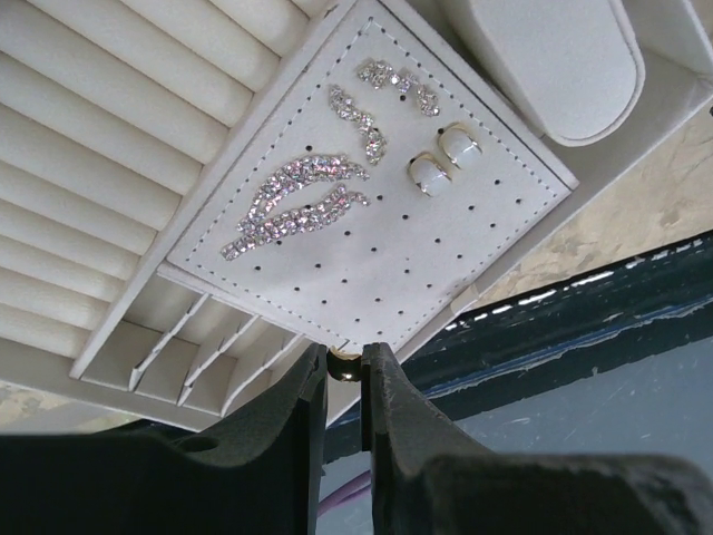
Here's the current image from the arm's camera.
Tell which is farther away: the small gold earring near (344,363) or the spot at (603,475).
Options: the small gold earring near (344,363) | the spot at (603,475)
the small gold earring near (344,363)
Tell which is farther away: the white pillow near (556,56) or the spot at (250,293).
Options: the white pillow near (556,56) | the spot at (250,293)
the spot at (250,293)
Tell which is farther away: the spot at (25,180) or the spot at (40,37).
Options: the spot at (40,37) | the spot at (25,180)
the spot at (25,180)
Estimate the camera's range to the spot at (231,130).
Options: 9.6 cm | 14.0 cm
14.0 cm
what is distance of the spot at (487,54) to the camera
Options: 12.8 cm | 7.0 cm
12.8 cm
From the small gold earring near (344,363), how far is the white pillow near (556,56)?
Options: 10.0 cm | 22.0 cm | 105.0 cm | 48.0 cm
10.0 cm
